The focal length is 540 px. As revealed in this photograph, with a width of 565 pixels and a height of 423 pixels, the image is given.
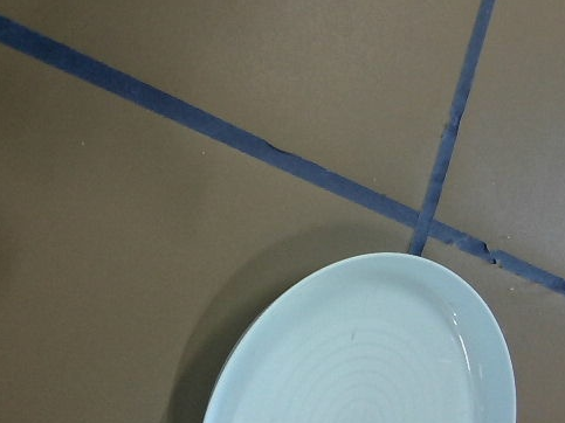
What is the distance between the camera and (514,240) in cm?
33.1

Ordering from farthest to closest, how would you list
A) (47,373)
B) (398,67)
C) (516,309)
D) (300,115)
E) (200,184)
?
(516,309)
(398,67)
(300,115)
(200,184)
(47,373)

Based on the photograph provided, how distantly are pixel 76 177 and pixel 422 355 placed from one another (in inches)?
7.92

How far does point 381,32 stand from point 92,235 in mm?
177

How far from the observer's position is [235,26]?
0.249m

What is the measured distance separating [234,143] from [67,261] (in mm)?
89

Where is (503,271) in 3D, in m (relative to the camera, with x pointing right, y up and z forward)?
(0.132, -0.036, 0.328)

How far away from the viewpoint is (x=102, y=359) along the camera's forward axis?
0.746 ft

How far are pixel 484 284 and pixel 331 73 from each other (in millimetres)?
155

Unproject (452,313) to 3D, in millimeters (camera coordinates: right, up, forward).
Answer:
(93, -56, 301)

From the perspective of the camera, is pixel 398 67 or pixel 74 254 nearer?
pixel 74 254

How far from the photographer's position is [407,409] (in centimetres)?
29.5

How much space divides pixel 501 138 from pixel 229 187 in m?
0.174

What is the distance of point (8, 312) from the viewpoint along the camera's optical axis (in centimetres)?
21.1

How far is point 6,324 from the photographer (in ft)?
0.692

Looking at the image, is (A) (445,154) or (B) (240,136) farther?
(A) (445,154)

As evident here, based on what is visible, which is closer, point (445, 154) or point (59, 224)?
point (59, 224)

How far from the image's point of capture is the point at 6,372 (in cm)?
21.1

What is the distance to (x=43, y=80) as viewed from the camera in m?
0.214

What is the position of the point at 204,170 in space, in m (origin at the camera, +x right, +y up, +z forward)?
(-0.035, 0.019, 0.244)

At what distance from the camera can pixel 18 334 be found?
21.3 centimetres

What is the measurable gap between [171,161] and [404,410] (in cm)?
18.1

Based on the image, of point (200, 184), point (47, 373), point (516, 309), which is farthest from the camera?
point (516, 309)
